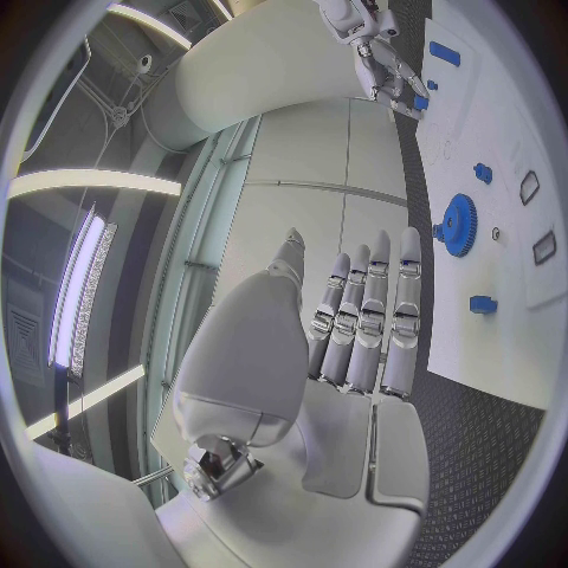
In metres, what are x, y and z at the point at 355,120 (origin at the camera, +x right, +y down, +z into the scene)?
(0.688, -1.344, 1.220)

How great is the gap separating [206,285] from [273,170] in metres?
1.233

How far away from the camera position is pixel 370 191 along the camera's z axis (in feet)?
3.529

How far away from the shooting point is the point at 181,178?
1.752 m

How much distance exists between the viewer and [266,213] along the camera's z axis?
1377 mm

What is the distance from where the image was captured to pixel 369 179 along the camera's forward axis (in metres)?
1.091

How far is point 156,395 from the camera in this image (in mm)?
1576

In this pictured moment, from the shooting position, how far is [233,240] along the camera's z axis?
57.86 inches

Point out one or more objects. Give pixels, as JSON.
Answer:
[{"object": "gear", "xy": [454, 221]}]

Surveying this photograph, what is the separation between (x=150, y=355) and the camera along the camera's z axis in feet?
5.004

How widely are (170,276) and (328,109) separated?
7.927 feet

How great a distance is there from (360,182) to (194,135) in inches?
84.66

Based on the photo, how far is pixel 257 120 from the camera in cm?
188.4

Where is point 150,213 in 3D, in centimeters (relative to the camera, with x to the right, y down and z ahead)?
(-183.8, -77.4, 162.5)

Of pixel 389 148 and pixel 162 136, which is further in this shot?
pixel 162 136

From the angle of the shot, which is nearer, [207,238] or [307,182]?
[307,182]

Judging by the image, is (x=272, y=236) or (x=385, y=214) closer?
(x=385, y=214)

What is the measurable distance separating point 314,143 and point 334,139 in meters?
0.198
